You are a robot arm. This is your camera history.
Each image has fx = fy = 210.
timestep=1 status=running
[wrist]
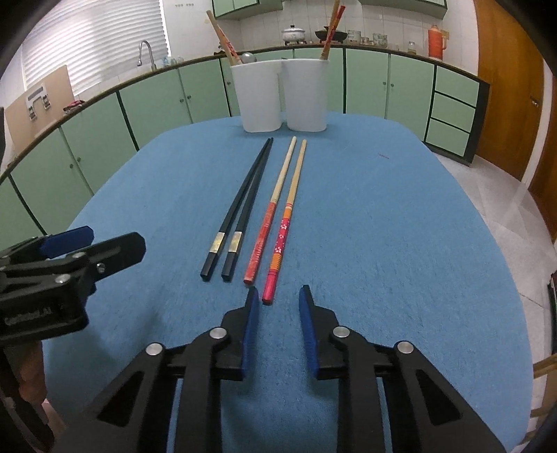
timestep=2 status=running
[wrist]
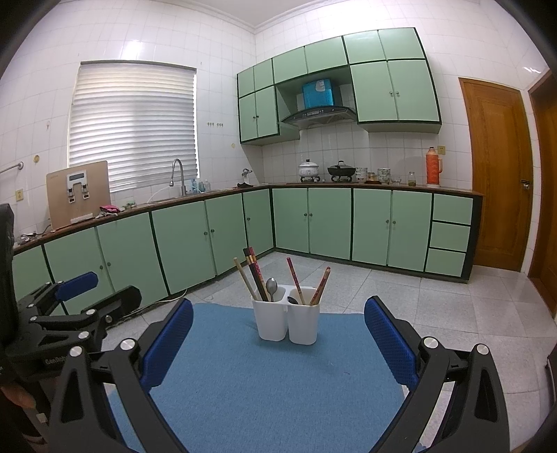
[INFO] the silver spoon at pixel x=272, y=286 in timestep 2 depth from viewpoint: 0.500 m.
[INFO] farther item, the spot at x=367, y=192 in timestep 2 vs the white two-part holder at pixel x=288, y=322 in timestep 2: The spot at x=367, y=192 in timestep 2.
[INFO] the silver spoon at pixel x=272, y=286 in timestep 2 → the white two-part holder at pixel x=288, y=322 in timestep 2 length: 0.095 m.
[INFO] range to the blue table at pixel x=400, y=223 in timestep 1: 0.162 m.
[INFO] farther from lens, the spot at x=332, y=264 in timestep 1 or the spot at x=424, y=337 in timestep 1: The spot at x=332, y=264 in timestep 1.
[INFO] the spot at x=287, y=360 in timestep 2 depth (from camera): 0.414 m.
